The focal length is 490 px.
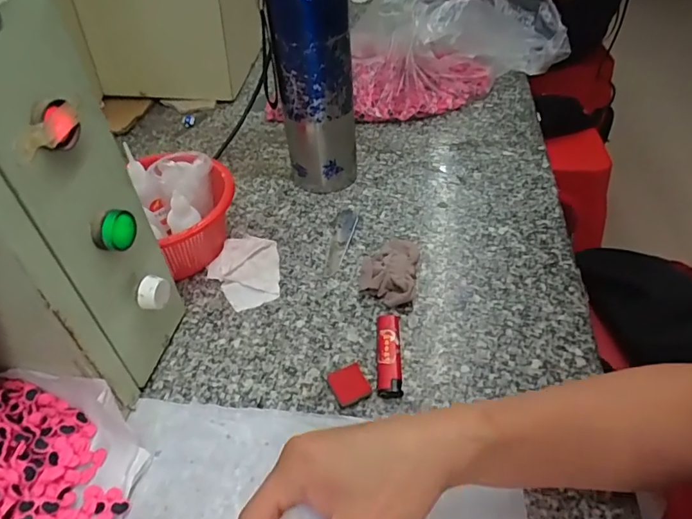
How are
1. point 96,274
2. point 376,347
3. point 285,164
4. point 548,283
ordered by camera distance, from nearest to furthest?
point 96,274
point 376,347
point 548,283
point 285,164

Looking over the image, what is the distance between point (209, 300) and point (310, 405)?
0.153 metres

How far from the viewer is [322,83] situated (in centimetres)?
48.9

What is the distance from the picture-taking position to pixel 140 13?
0.695 meters

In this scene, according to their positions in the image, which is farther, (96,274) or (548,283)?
(548,283)

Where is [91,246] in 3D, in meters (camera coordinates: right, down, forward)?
(-0.167, -0.009, 0.321)

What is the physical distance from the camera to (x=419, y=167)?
24.18 inches

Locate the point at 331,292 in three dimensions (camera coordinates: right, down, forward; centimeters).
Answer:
(-1.4, 3.1, 47.3)

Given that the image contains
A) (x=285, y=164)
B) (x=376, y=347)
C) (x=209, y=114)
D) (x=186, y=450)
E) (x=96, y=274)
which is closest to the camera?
(x=96, y=274)

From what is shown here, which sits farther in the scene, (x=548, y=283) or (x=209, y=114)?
(x=209, y=114)

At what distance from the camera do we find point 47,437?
1.128ft

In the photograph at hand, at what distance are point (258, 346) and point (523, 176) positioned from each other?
1.219 ft

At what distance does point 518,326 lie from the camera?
43.3cm

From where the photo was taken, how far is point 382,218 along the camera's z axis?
54.6cm

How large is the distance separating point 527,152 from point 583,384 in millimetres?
385

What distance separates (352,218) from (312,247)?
0.062 metres

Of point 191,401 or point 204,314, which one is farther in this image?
point 204,314

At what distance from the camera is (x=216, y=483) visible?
34.9cm

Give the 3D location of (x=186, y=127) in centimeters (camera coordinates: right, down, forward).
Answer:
(-23.6, -19.7, 72.1)

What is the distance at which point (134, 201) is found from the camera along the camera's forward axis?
0.357m

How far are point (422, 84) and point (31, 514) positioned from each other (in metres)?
0.656

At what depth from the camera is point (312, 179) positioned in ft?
1.884

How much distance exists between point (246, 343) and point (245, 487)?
0.123 m
